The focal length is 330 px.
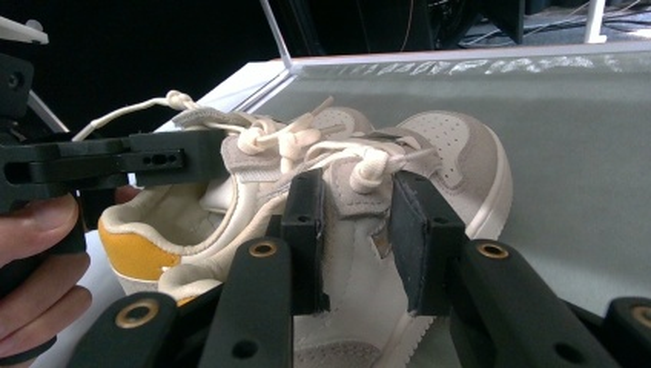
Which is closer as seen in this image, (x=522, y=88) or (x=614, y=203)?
(x=614, y=203)

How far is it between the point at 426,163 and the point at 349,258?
0.04m

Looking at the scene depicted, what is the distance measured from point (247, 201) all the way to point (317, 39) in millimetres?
1510

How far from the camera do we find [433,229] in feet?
0.23

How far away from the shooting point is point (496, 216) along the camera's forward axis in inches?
4.91

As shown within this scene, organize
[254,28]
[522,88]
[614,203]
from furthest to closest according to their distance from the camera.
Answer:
[254,28] > [522,88] > [614,203]

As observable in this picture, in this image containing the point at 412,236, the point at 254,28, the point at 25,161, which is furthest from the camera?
the point at 254,28

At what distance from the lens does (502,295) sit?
2.17 inches

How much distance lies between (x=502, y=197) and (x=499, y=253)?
6.8 cm

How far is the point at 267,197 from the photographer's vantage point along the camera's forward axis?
117 millimetres

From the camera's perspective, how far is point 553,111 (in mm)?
223

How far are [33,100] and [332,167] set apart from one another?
28.1cm

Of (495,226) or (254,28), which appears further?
(254,28)

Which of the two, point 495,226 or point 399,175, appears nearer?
point 399,175

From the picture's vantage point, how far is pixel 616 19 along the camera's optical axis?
1.35m

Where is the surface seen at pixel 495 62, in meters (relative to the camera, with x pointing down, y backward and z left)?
(-0.105, -0.287, -0.147)

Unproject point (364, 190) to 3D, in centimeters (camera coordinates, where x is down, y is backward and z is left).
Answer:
(0.2, -9.6, -1.1)

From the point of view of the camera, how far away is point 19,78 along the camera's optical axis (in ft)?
0.54

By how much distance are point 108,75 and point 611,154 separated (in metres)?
1.01

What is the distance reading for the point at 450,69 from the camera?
1.012ft

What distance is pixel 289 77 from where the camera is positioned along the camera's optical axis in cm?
44.2

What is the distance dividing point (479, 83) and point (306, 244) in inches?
10.32

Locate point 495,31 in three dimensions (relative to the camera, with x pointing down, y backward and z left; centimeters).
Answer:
(-71.0, -154.4, -79.3)
